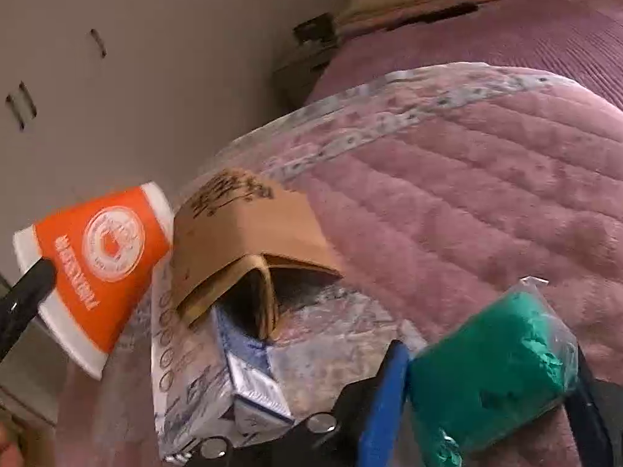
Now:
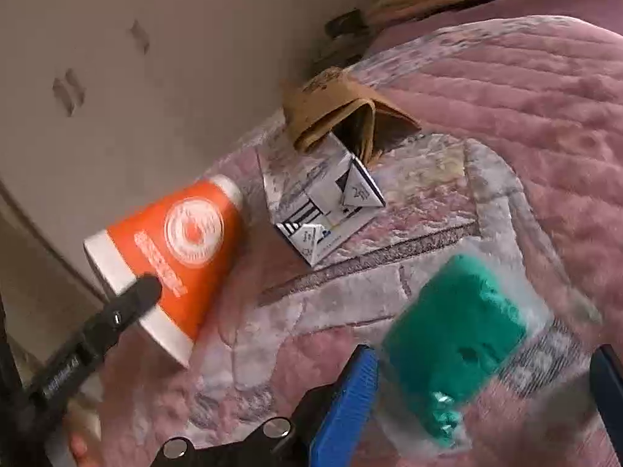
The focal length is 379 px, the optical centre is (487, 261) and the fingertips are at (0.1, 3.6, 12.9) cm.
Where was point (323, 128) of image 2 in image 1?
[206, 298]
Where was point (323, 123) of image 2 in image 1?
[206, 289]
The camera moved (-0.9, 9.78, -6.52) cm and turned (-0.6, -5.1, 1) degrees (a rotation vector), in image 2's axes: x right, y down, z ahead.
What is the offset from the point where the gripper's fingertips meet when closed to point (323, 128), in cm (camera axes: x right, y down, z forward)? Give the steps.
Same point in image 1: (206, 298)
Lens distortion: too large to triangulate
Depth ≈ 20.3 cm
Right of the camera ≈ -9.9 cm
Down from the camera ≈ -8.0 cm
Offset = (right, down, depth) − fingertips = (-9.9, -8.0, 20.3) − (0.1, 3.6, 12.9) = (-10.0, -11.6, 7.4) cm
If I closed now, would that point be between the fingertips? no
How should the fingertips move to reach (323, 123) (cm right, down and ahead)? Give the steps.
Same point in image 1: (206, 289)
Lens distortion: too large to triangulate
Depth ≈ 20.5 cm
Right of the camera ≈ -10.0 cm
Down from the camera ≈ -8.4 cm
Offset = (right, down, depth) − fingertips = (-10.0, -8.4, 20.5) − (0.1, 3.6, 12.9) = (-10.1, -12.0, 7.6) cm
If I closed now, would that point be between the fingertips? no
